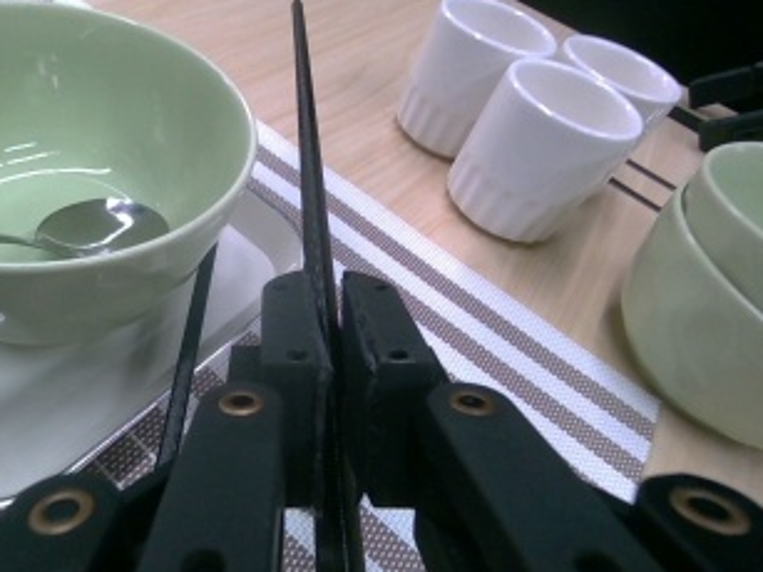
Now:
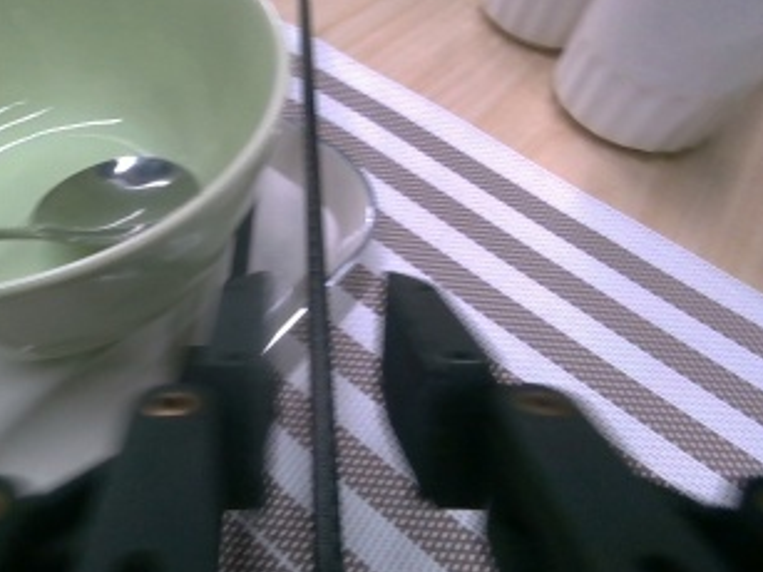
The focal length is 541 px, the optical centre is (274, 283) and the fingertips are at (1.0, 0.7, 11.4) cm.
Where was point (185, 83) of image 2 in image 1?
[168, 147]
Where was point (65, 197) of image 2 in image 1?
[62, 220]
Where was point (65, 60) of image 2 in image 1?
[75, 116]
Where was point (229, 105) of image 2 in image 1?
[204, 167]
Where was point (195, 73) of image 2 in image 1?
[178, 140]
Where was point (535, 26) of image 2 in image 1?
[435, 138]
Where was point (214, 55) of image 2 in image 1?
[196, 129]
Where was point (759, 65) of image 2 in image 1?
[586, 185]
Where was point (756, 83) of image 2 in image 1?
[585, 198]
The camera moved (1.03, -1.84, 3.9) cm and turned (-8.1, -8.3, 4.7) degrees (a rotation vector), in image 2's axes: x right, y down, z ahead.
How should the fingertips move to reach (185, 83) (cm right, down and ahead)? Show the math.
Match in image 1: (168, 147)
Lens distortion: small
With the camera's turn undone = (168, 147) rotated by (8.1, 8.3, -4.7) degrees = (231, 72)
Shift in x = 231 − 185 = 46 px
Pixels from centre = 231 − 274 = -43 px
Depth = (focal length × move right − pixels from centre × move ahead) ÷ shift = (541 × 1.03 − (-43) × 3.9) ÷ 46 = (557.23 − (-167.7)) ÷ 46 = 724.93 ÷ 46 = 15.8 cm
Right of the camera = (x − centre x) × depth ÷ focal length = (185 − 274) × 15.8 ÷ 541 = -2.6 cm
Down from the camera = (y − centre y) × depth ÷ focal length = (83 − 283) × 15.8 ÷ 541 = -5.8 cm
From the fingertips = (right, down, depth) − fingertips = (-2.6, -5.8, 15.8) − (1.0, 0.7, 11.4) = (-3.6, -6.5, 4.4) cm
Between the fingers? no
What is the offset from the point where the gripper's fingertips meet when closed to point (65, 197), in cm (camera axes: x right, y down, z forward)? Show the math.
Match in image 1: (62, 220)
Lens distortion: small
With the camera's turn undone = (62, 220) rotated by (8.1, 8.3, -4.7) degrees = (137, 160)
Shift in x = 137 − 65 = 72 px
Pixels from centre = 137 − 274 = -137 px
Depth = (focal length × move right − pixels from centre × move ahead) ÷ shift = (541 × 1.03 − (-137) × 3.9) ÷ 72 = (557.23 − (-534.3)) ÷ 72 = 1091.53 ÷ 72 = 15.2 cm
Right of the camera = (x − centre x) × depth ÷ focal length = (65 − 274) × 15.2 ÷ 541 = -5.9 cm
Down from the camera = (y − centre y) × depth ÷ focal length = (197 − 283) × 15.2 ÷ 541 = -2.4 cm
From the fingertips = (right, down, depth) − fingertips = (-5.9, -2.4, 15.2) − (1.0, 0.7, 11.4) = (-6.9, -3.1, 3.8) cm
Between the fingers? no
